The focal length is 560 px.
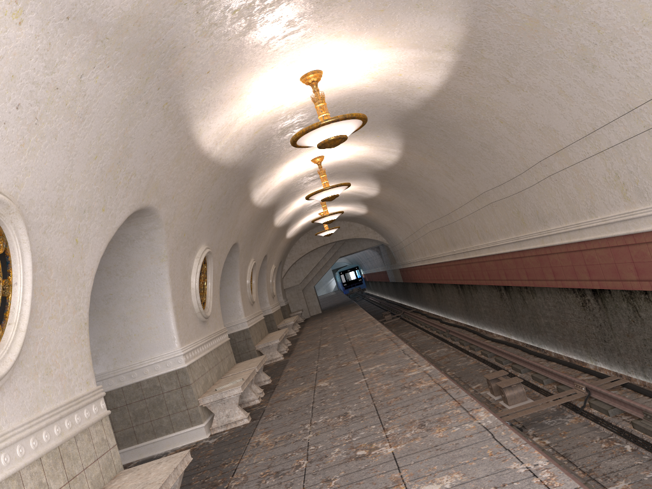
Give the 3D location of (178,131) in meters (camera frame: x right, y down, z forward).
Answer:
(-1.54, -1.18, 5.91)

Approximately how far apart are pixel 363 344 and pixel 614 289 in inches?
218

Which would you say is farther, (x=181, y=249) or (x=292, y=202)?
(x=292, y=202)

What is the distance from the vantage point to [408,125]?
961 centimetres

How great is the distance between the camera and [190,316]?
8.43m

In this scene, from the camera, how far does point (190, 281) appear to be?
28.1ft

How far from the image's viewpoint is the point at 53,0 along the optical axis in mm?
3180

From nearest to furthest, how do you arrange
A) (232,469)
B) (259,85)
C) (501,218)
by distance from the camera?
1. (232,469)
2. (259,85)
3. (501,218)

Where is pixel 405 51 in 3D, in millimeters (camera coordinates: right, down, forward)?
(938, -2287, 6682)

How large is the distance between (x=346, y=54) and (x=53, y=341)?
450 cm

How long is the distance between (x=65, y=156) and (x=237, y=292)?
9.56m

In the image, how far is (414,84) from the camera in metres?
7.71

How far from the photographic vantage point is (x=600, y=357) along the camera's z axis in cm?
845

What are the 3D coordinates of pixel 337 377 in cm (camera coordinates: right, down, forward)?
(18, 208, 887)

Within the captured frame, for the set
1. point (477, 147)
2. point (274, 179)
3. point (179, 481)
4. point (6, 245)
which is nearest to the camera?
point (6, 245)

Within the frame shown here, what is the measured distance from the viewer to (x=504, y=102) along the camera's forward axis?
7.17 meters

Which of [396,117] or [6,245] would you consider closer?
[6,245]

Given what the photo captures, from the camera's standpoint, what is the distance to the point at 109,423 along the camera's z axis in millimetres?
4800

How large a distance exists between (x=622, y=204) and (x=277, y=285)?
788 inches

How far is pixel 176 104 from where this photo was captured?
5442 millimetres

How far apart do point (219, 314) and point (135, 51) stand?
274 inches

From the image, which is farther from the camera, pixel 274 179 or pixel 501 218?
pixel 274 179

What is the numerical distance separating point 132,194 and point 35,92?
215 cm
